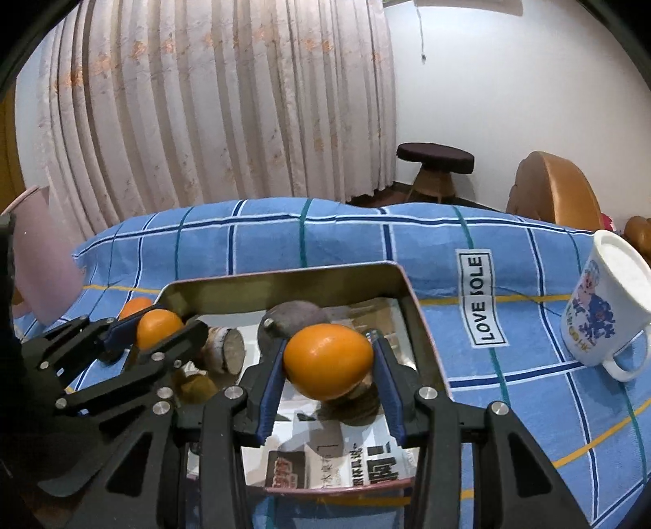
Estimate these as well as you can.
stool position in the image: <435, 162>
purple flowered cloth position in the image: purple flowered cloth not found
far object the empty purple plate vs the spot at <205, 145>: no empty purple plate in this image
